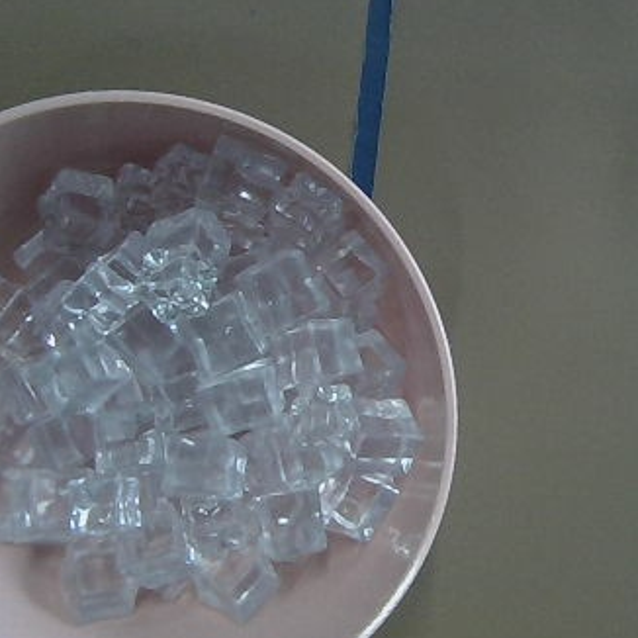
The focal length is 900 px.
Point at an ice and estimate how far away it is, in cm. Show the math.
Pixel: (98, 593)
Edges: (61, 580), (134, 580)
Size in the image = 134 - 61 = 73 px
True size ≈ 2.7 cm
Distance from the camera = focal length × true size / size in the image = 900 × 2.7 / 73 = 33.3 cm
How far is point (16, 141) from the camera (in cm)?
28.4
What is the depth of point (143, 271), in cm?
31.0
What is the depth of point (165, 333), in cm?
31.1
